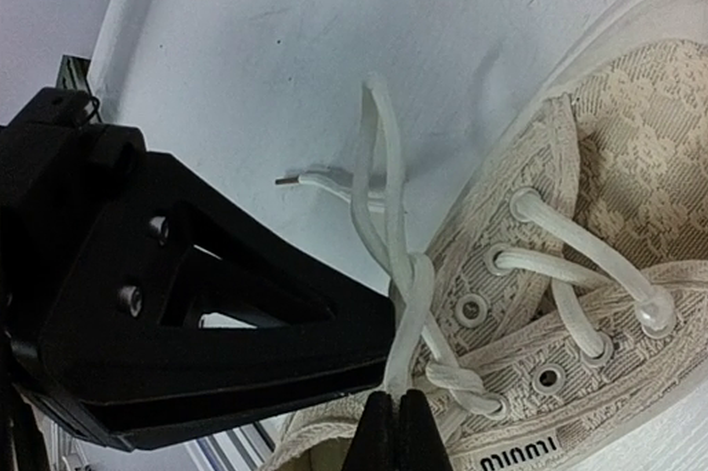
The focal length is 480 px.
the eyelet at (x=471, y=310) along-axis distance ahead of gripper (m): 0.030
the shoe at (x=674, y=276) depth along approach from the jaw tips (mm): 13
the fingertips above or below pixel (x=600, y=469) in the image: above
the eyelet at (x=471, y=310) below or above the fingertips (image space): above
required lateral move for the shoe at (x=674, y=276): right
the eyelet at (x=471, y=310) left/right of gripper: right
